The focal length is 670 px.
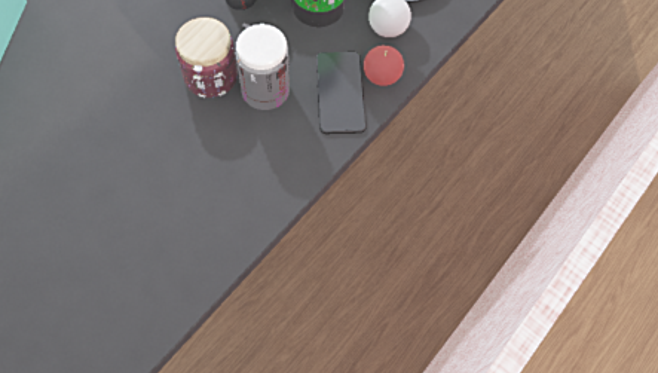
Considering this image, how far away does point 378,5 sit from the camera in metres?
1.046

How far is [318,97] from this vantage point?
1.035 meters

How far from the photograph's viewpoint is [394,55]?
101.4cm

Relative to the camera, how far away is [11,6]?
105.3 cm

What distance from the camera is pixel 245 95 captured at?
1.010 metres

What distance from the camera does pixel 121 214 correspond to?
95.5 centimetres

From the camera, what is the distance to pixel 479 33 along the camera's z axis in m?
2.155

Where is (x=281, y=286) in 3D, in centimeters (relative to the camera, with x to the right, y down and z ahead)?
(-12.6, 26.2, 180.4)

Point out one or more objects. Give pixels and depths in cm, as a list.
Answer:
- jar [207, 57]: 94.8 cm

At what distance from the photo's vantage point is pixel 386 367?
1.730 m
